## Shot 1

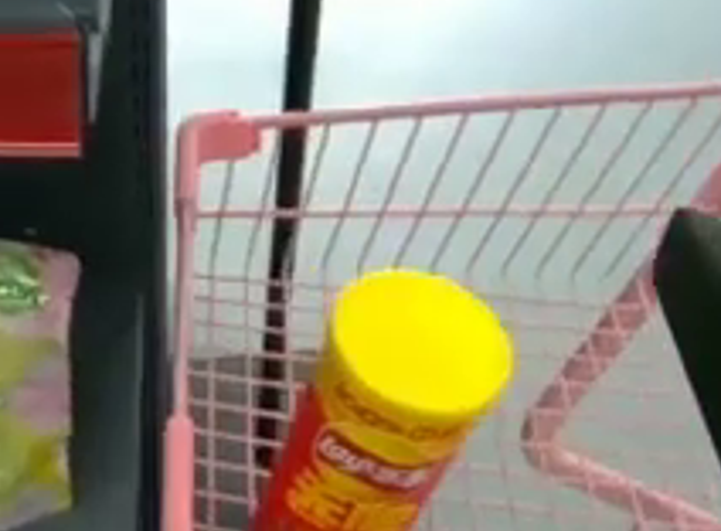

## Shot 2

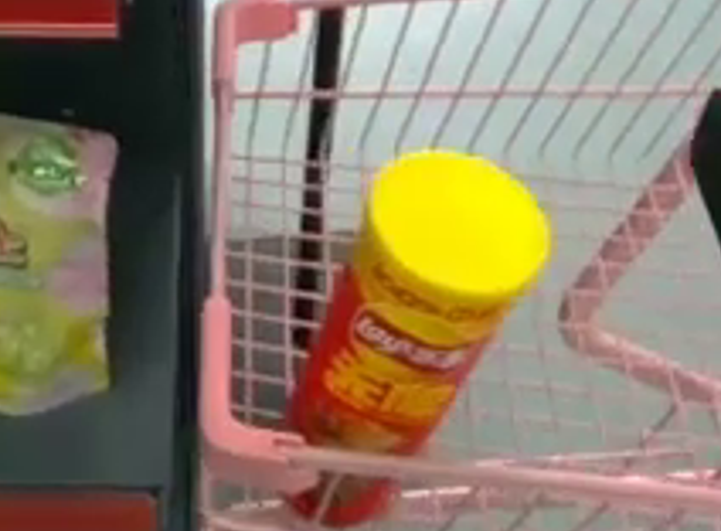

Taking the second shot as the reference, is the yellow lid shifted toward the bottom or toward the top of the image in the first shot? toward the bottom
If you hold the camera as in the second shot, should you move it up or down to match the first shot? up
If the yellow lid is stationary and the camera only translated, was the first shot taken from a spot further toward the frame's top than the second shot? yes
